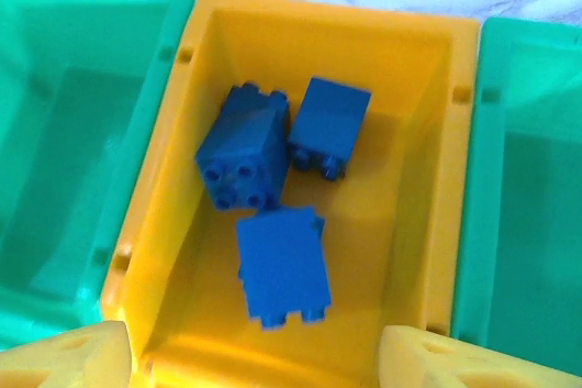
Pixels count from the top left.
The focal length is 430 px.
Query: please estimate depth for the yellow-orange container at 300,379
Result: about 0.19 meters
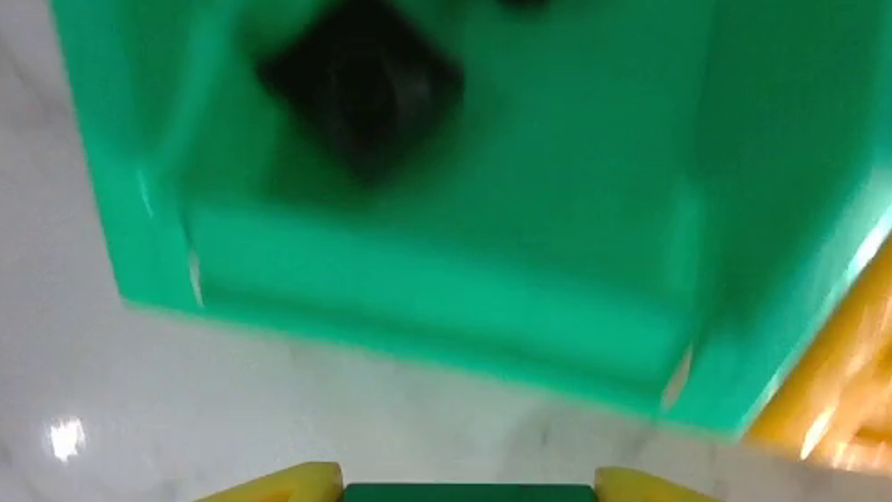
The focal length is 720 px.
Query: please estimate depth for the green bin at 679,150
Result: about 0.17 meters
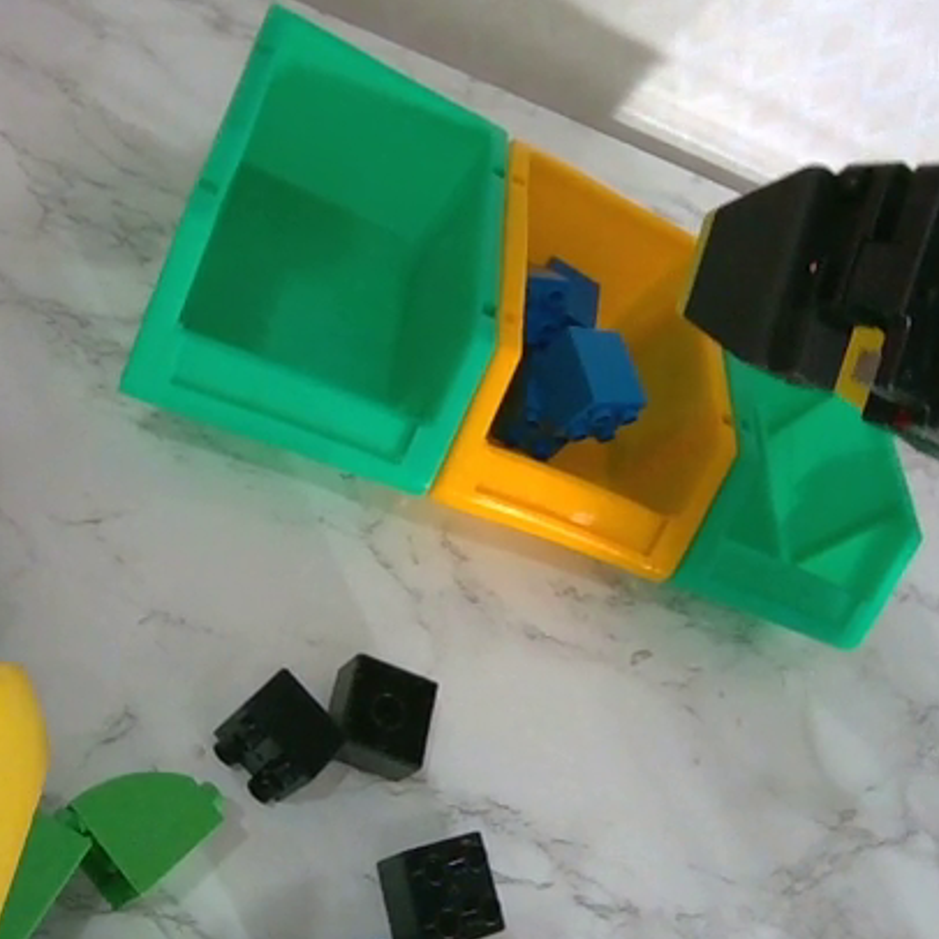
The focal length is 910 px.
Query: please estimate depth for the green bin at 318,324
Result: about 0.41 meters
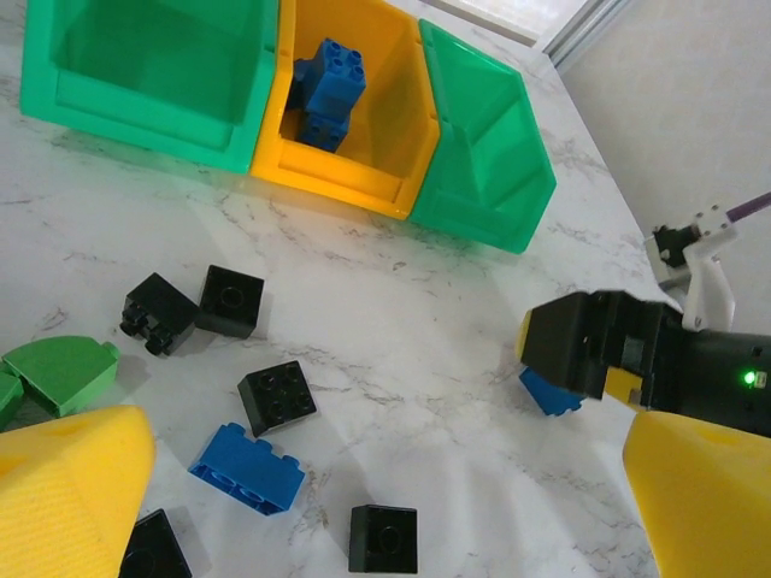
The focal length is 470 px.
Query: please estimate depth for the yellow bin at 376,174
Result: about 0.33 meters
